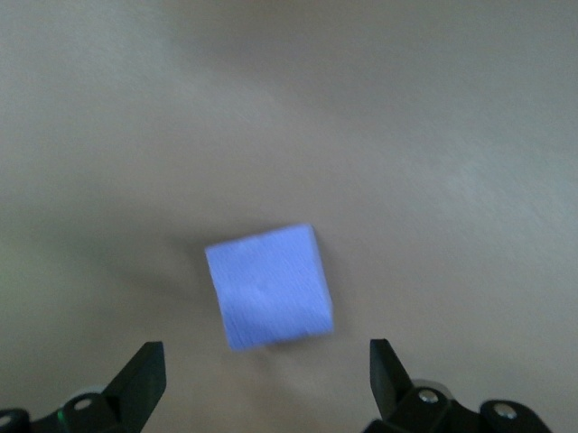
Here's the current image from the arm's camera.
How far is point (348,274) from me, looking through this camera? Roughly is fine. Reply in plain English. The estimated depth of point (348,274) from the camera is 10in.
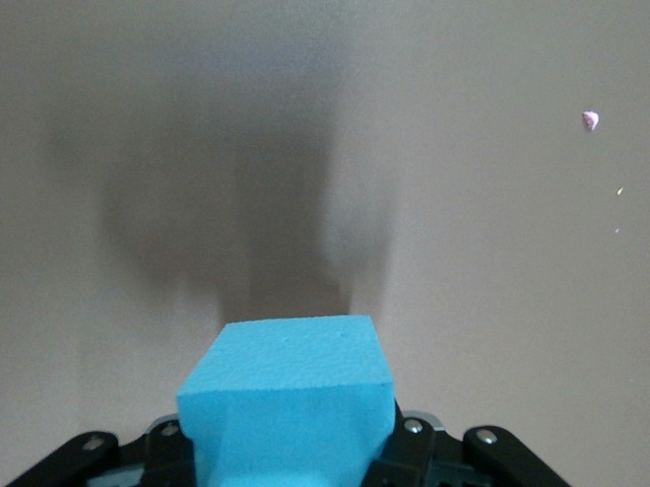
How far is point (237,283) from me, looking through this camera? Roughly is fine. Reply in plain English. The estimated depth of point (237,283) from the camera is 8in.
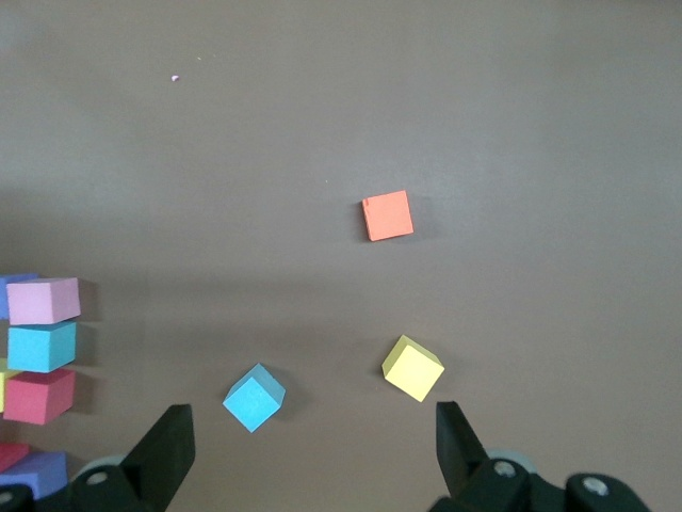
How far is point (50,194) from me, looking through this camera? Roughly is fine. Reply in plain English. The estimated depth of point (50,194) from the camera is 25in.
